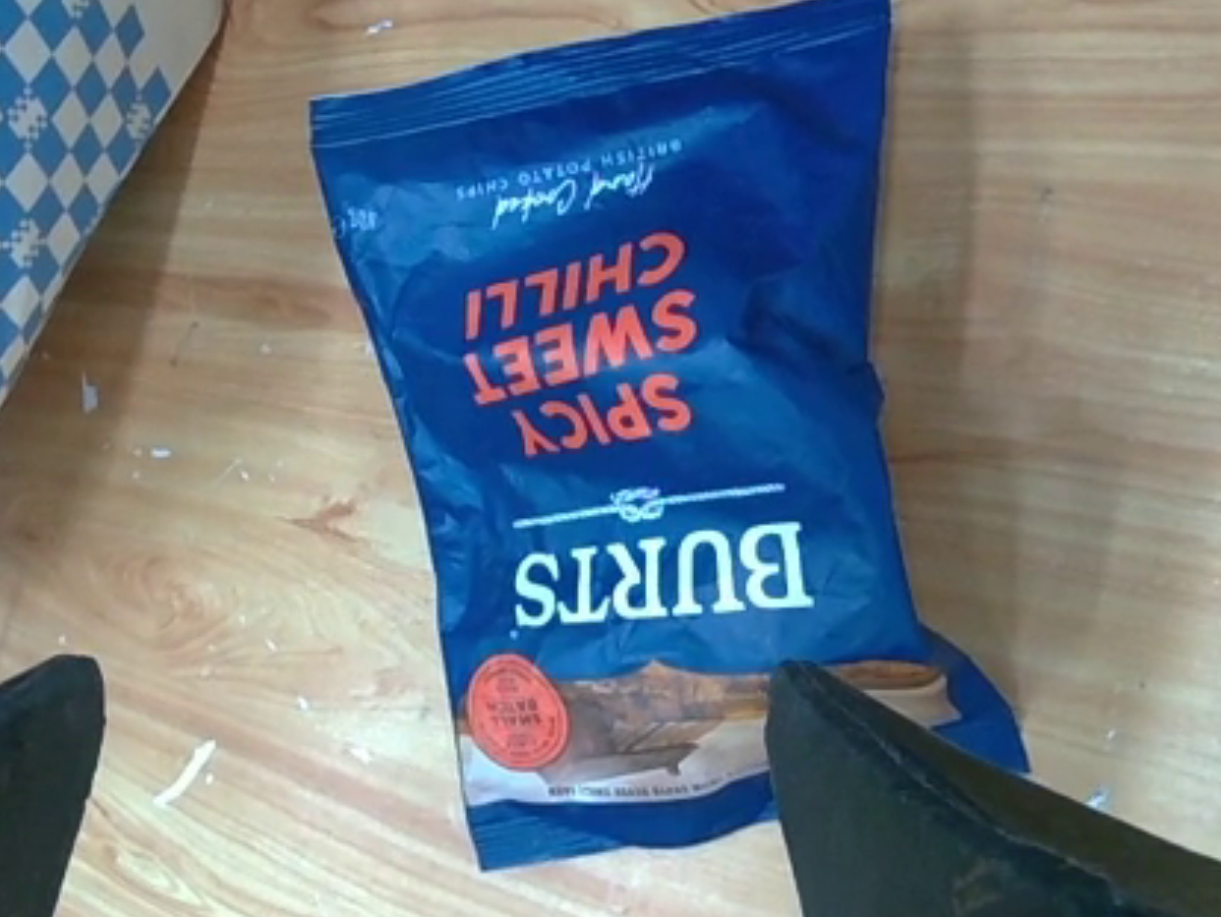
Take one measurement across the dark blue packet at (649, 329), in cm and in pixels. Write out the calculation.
True span ≈ 18.5 cm
Opposite edges: (594, 41), (745, 822)
Apparent span = √((745 - 594)² + (822 - 41)²) = 795 px
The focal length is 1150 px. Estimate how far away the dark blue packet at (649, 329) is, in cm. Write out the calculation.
Depth = focal length × true span / apparent span = 1150 × 18.5 / 795 = 26.8 cm
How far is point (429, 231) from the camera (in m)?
0.274
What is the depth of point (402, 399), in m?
0.293
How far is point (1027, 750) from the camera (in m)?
0.250
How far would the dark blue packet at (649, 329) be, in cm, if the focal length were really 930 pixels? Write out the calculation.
Depth = focal length × true span / apparent span = 930 × 18.5 / 795 = 21.6 cm
